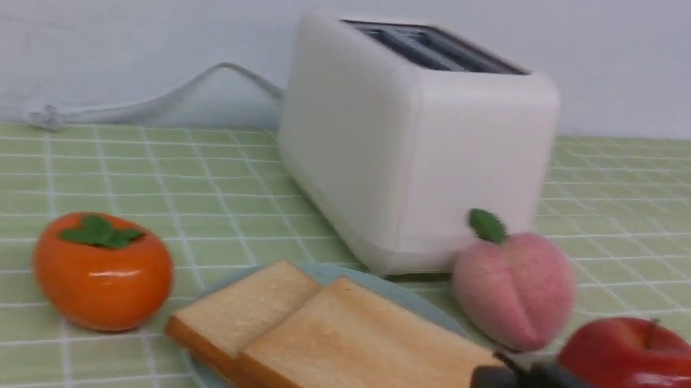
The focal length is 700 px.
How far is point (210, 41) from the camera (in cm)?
75.0
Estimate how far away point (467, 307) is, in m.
0.477
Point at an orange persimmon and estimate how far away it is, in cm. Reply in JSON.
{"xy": [104, 270], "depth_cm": 40.9}
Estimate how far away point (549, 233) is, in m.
0.685
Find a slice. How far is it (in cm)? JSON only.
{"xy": [214, 325], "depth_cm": 40.2}
